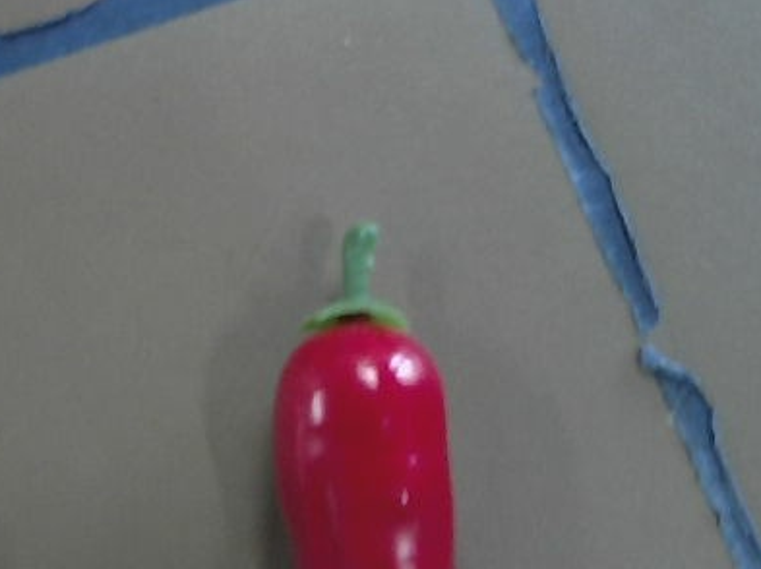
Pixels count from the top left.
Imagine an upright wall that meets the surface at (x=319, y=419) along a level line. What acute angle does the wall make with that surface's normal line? 20 degrees
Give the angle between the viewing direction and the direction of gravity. 11 degrees
